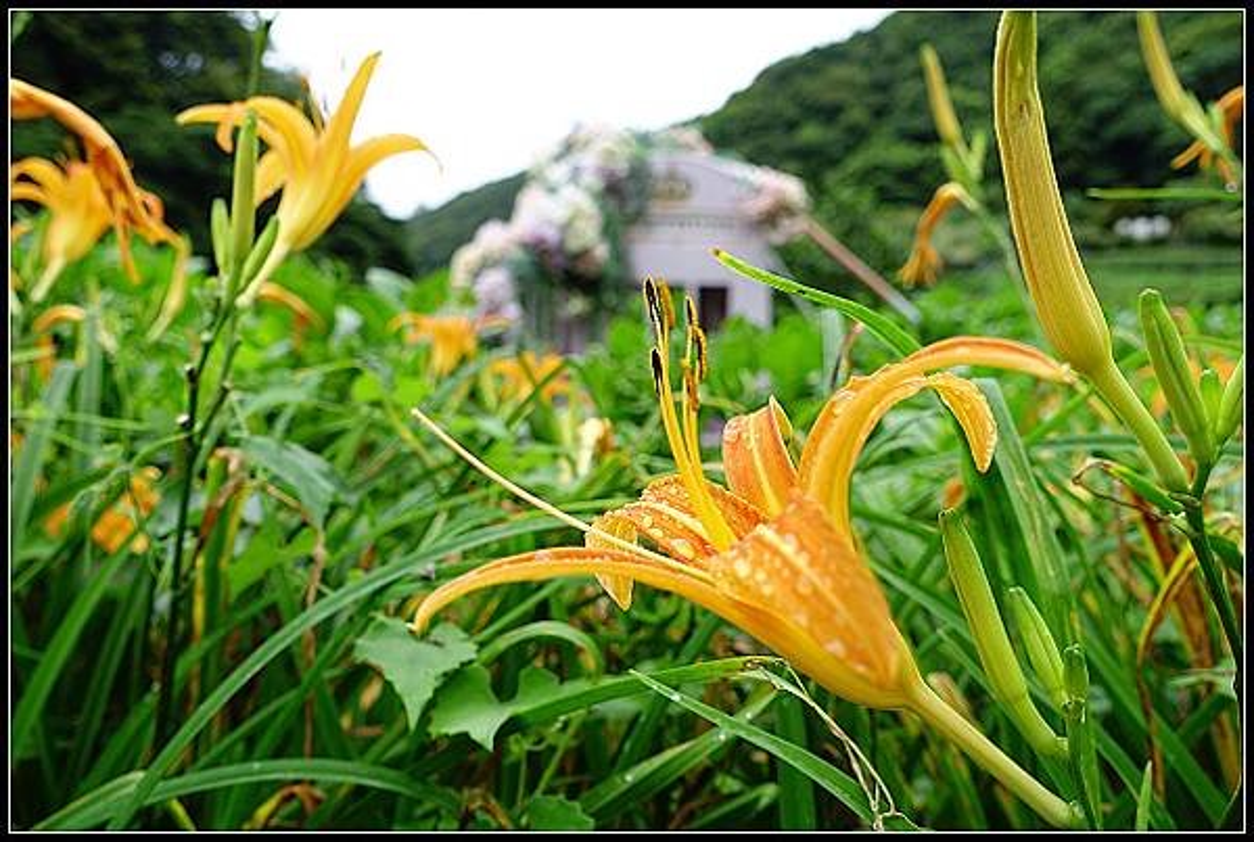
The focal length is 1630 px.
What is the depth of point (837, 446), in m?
0.29
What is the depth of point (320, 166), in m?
0.35
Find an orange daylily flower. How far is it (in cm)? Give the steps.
Position in the image: (776, 531)
Edge pixels: (419, 412), (1071, 813)
Size in pixels = √((1071 - 419)² + (813 - 412)²) = 765 px
Real size ≈ 13.5 cm
Distance from the camera = focal length · real size / size in pixels = 1630 · 13.5 / 765 = 28.8 cm
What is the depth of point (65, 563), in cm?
36.9
